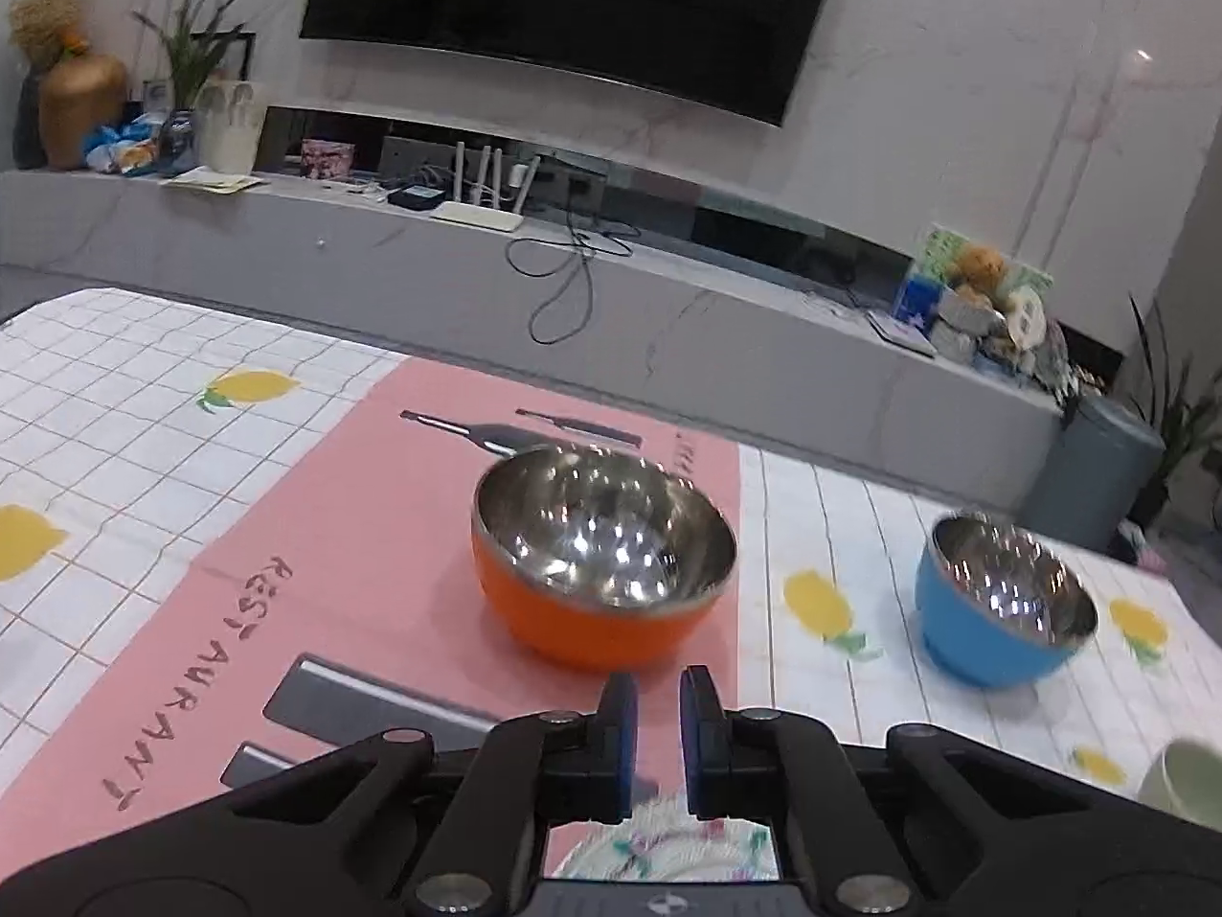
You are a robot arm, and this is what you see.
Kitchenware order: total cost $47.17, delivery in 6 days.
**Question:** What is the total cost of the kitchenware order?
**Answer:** $47.17

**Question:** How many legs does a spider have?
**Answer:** A spider has eight legs.

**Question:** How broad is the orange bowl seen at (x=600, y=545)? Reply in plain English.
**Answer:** Edge to edge, the orange bowl seen at (x=600, y=545) spans 12.3 cm.

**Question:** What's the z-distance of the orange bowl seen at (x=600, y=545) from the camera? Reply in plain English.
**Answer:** The camera's distance to the orange bowl seen at (x=600, y=545) comes out to 37.3 cm.

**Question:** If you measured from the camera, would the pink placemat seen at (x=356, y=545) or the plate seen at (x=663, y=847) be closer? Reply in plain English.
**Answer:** In the depth comparison of the pink placemat seen at (x=356, y=545) and the plate seen at (x=663, y=847), the closer one is the plate.

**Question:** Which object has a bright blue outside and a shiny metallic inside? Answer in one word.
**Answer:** Bowl

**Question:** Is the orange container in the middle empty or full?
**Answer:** Empty

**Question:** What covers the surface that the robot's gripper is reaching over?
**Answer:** A pink and white lemon-print tablecloth

